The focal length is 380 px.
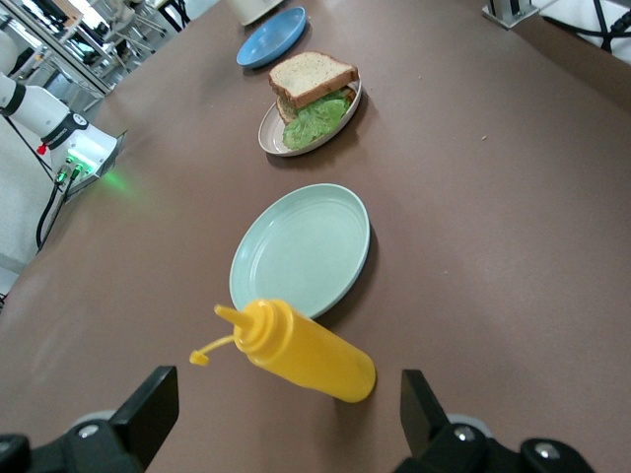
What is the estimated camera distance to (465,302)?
1.128 feet

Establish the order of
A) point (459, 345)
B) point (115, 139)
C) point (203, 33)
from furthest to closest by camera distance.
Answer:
point (203, 33) → point (115, 139) → point (459, 345)

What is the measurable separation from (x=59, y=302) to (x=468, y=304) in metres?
0.801

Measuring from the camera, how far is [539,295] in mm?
314

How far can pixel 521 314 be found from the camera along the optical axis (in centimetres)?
31.4

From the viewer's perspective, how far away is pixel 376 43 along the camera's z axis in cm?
67.5

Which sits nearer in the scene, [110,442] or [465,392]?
[110,442]

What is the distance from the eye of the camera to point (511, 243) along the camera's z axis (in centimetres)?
35.0

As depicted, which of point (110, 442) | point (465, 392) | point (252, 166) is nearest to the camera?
point (110, 442)

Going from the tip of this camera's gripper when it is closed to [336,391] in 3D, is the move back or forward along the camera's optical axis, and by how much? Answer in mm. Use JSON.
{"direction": "forward", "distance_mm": 154}

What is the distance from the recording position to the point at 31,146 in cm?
109.1

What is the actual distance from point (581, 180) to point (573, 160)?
27 millimetres

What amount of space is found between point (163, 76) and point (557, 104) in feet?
4.146

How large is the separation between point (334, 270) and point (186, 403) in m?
0.239

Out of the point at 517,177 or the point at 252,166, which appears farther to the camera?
the point at 252,166

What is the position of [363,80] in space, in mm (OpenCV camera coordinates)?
(76, -263, 634)

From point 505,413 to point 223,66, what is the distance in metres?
1.035

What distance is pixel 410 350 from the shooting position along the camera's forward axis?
347 mm

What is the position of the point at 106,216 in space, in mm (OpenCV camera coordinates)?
(-497, -51, 893)

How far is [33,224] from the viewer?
121.2 cm

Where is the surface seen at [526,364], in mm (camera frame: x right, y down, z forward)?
(162, 97, 292)

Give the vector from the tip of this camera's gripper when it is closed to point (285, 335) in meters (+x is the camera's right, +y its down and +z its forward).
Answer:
(-0.011, 0.006, 0.092)

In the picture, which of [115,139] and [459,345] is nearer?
[459,345]

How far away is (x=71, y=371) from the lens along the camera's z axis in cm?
61.9

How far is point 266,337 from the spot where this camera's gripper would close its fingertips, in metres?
0.085

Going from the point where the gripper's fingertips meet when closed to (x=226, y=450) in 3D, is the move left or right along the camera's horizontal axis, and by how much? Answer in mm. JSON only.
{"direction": "left", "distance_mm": 83}
